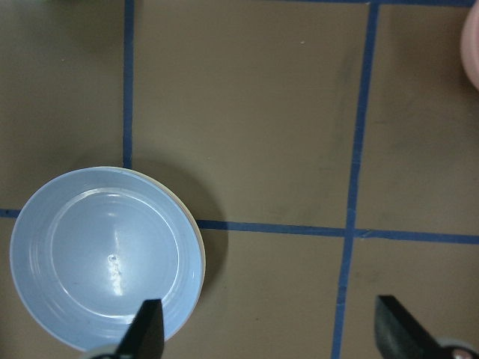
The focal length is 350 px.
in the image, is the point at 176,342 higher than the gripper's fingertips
no
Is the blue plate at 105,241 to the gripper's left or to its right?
left
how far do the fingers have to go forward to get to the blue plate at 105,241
23.7 cm
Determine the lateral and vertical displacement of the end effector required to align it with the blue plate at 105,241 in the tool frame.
left 16.8 cm, then down 4.0 cm
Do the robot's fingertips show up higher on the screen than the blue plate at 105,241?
no
